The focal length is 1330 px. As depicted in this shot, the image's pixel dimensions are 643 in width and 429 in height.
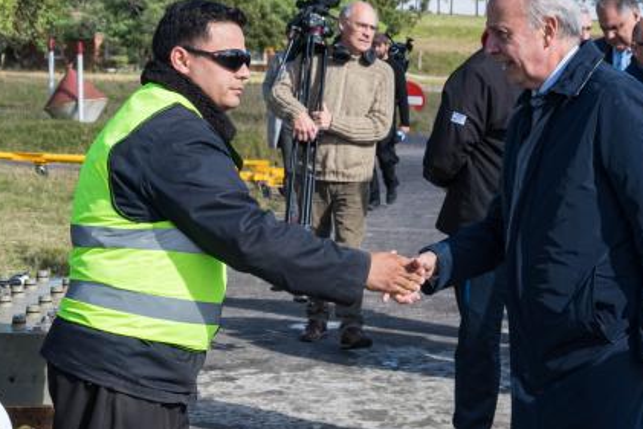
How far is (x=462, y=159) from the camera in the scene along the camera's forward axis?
6.85 metres

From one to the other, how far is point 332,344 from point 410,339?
58cm

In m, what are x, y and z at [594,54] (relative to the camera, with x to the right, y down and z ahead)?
(0.83, -0.48, 3.96)

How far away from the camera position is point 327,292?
13.1ft

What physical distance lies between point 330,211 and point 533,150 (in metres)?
5.07

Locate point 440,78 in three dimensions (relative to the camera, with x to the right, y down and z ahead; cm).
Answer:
(630, -719, 6978)

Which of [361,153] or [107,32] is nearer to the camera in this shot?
[361,153]

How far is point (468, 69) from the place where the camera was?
684cm

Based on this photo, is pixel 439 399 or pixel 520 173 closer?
pixel 520 173

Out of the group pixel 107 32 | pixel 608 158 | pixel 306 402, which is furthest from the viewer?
pixel 107 32

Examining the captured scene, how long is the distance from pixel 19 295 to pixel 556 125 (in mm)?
2525

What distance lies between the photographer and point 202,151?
3.80 metres

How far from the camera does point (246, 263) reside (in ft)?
12.5

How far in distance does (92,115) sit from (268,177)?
14457mm

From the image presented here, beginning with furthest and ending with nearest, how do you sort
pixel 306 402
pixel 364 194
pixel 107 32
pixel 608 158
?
pixel 107 32 > pixel 364 194 > pixel 306 402 > pixel 608 158

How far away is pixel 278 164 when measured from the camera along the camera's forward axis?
60.4ft

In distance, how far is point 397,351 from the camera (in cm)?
881

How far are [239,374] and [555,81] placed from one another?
4568 mm

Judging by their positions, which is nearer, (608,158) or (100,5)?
(608,158)

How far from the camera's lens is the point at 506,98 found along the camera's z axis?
22.4 feet

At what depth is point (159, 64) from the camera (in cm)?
405

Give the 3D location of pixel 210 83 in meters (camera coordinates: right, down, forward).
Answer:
(-0.34, -0.40, 4.05)

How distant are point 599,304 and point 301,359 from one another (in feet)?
16.1
